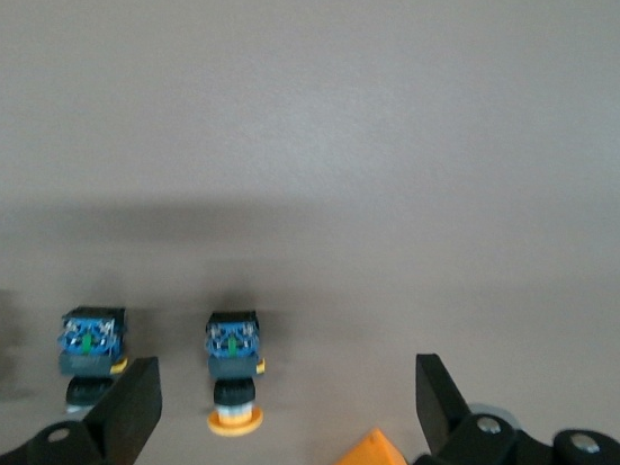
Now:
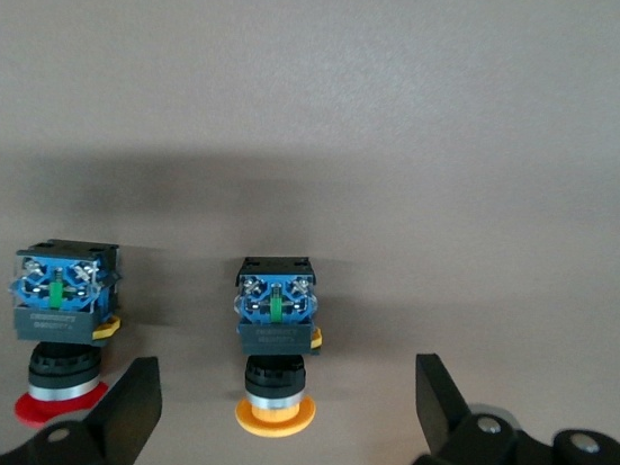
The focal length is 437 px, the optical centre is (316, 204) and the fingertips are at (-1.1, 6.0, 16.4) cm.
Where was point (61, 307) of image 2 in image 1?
[89, 353]
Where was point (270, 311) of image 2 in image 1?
[228, 349]
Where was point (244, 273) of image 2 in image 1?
[211, 322]
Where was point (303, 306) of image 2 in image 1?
[250, 345]
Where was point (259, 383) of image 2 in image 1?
[222, 397]
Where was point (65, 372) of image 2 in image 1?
[92, 396]
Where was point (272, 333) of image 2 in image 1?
[230, 364]
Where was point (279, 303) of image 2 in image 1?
[234, 343]
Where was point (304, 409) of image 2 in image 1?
[255, 415]
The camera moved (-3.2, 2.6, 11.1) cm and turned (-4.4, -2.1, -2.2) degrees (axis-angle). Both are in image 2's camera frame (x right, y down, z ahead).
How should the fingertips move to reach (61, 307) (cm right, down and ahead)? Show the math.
In image 1: (89, 353)
Lens distortion: small
Without the rotation = (89, 353) rotated by (4.4, 2.1, 2.2) degrees = (109, 306)
Parallax in x = 109 - 61 = 48 px
Pixels from centre = 109 - 316 = -207 px
Depth = (focal length * move right - pixels from centre * move ahead) / parallax = (437 * (-3.2) - (-207) * 11.1) / 48 = (-1398.4 - (-2297.7)) / 48 = 899.3 / 48 = 18.7 cm
Right of the camera = (x - centre x) * depth / focal length = (61 - 316) * 18.7 / 437 = -10.9 cm
Down from the camera = (y - centre y) * depth / focal length = (307 - 204) * 18.7 / 437 = 4.4 cm
From the fingertips = (right, down, depth) - fingertips = (-10.9, 4.4, 18.7) - (-1.1, 6.0, 16.4) = (-9.8, -1.6, 2.3) cm
Would the fingertips close on that exact spot? no
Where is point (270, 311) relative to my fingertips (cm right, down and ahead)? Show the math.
In image 1: (228, 349)
Lens distortion: small
Without the rotation = (228, 349) rotated by (4.4, 2.1, 2.2) degrees = (242, 309)
Parallax in x = 242 - 270 = -28 px
Pixels from centre = 242 - 316 = -74 px
Depth = (focal length * move right - pixels from centre * move ahead) / parallax = (437 * (-3.2) - (-74) * 11.1) / (-28) = (-1398.4 - (-821.4)) / (-28) = -577 / (-28) = 20.6 cm
Right of the camera = (x - centre x) * depth / focal length = (270 - 316) * 20.6 / 437 = -2.2 cm
Down from the camera = (y - centre y) * depth / focal length = (311 - 204) * 20.6 / 437 = 5.0 cm
From the fingertips = (right, down, depth) - fingertips = (-2.2, 5.0, 20.6) - (-1.1, 6.0, 16.4) = (-1.1, -1.0, 4.2) cm
Would the fingertips close on that exact spot? no
